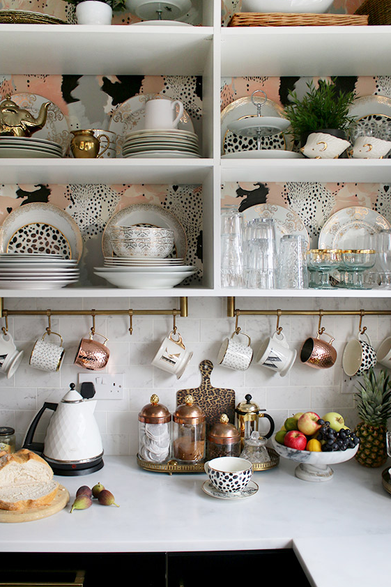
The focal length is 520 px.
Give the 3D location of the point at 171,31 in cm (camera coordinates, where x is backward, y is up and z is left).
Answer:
(-148, 74, 7)

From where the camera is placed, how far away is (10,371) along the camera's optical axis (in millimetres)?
1738

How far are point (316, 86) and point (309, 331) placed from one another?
862mm

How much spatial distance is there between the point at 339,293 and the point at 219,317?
1.48 ft

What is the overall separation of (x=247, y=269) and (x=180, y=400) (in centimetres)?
54

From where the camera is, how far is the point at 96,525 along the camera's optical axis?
1.33 meters

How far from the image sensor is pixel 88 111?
5.97ft

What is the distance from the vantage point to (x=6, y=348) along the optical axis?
175 centimetres

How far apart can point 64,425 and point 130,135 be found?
92 centimetres

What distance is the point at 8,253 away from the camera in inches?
61.7

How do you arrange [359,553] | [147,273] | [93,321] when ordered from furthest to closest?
[93,321]
[147,273]
[359,553]

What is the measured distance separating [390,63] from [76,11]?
1010 millimetres

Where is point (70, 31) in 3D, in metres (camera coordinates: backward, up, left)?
(-1.47, 0.73, 0.35)

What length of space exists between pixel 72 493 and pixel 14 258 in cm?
71

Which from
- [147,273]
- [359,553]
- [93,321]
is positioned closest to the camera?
[359,553]

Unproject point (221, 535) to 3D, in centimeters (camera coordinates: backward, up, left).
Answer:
(-130, -60, -7)

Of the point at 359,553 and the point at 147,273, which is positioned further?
the point at 147,273

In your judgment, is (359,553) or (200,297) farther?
(200,297)

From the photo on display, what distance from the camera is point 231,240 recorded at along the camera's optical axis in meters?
1.65

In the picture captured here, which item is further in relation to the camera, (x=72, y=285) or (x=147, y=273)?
(x=72, y=285)

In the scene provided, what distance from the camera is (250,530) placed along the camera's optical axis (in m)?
1.32

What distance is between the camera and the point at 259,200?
1852mm

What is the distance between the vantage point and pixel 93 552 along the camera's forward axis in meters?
1.27
